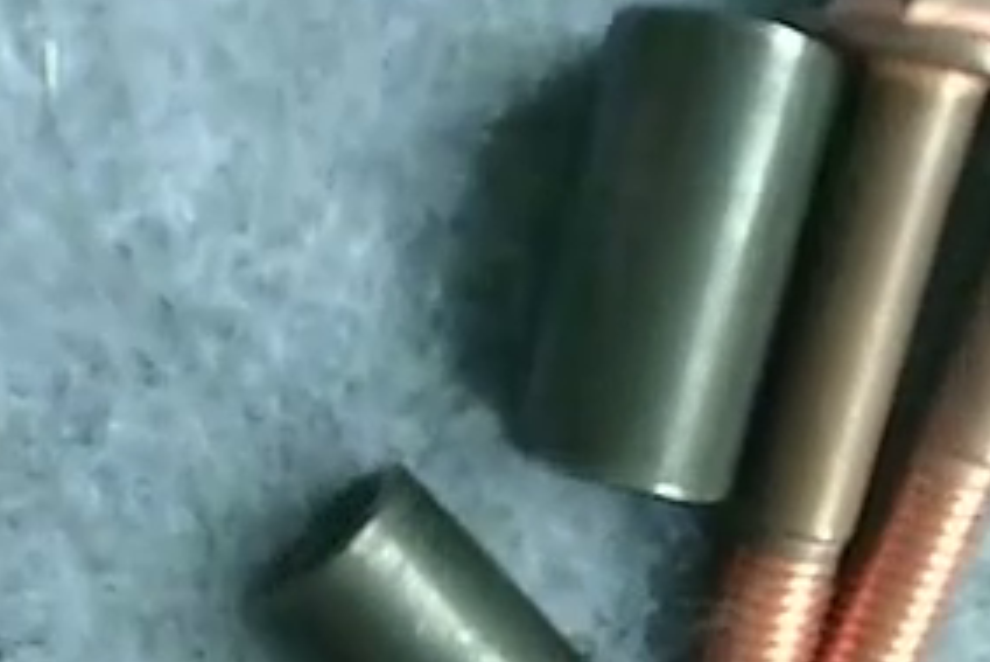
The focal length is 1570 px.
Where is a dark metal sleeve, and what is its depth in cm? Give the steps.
Position in the image: (711, 124)
Opposite edges: (621, 483), (734, 17)
Size in pixels = √((734 − 621)² + (483 − 17)²) = 480 px
True size ≈ 3.3 cm
Depth = focal length × true size / size in pixels = 1570 × 3.3 / 480 = 10.8 cm
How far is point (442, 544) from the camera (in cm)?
12.0
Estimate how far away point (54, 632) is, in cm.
13.2
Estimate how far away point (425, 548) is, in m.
0.119
